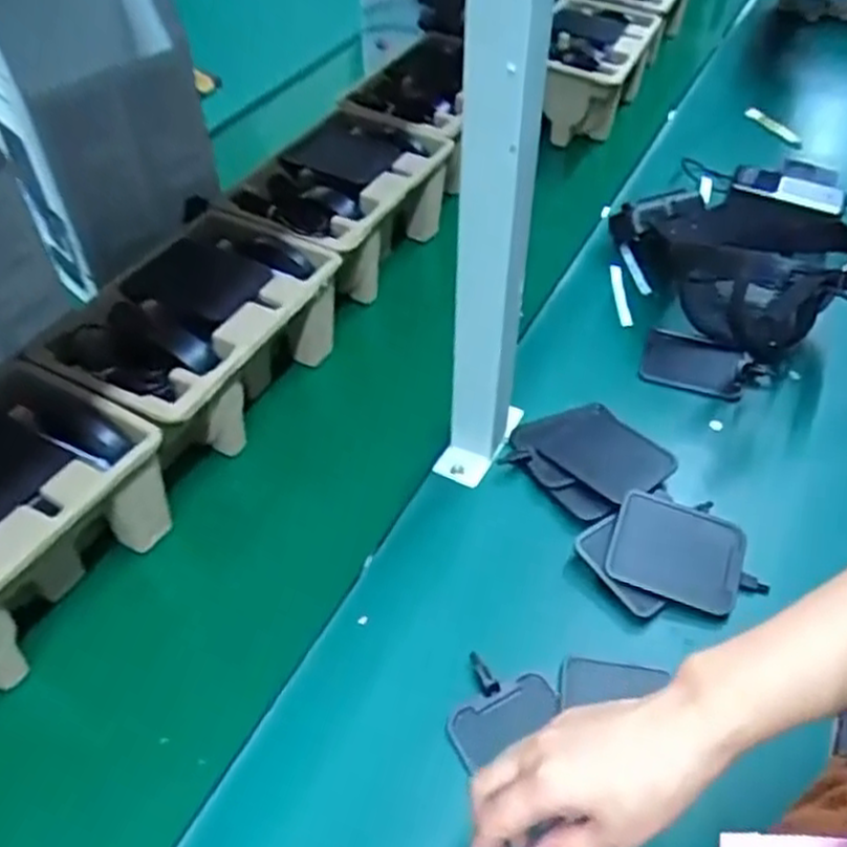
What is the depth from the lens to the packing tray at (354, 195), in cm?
82.8
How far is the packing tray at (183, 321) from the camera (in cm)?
67.9
